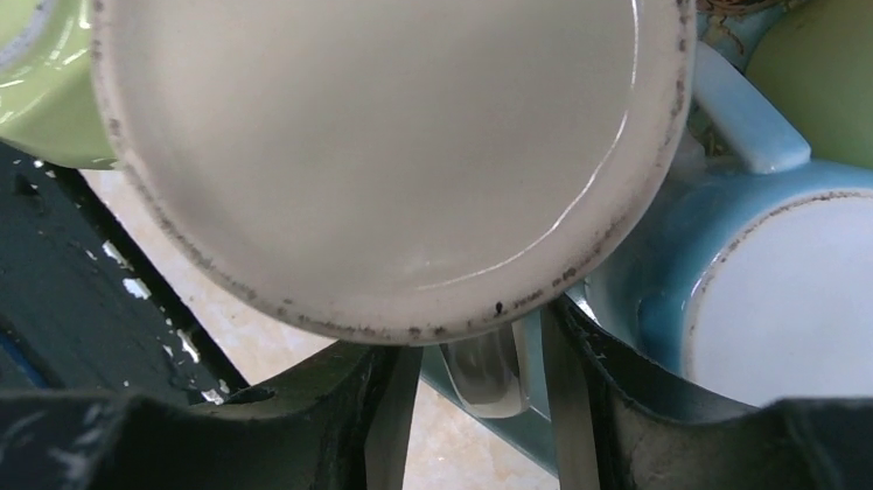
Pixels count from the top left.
Q1. If you crop this photo a little at a time from the top edge, which of the handle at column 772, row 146 or the green mug at column 871, row 62 gets cut off first?
A1. The green mug

Q2. With a dark bar growing down from the image's top, would the blue mug at column 791, row 282 stay uncovered longer than the green mug at column 871, row 62?
A2. Yes

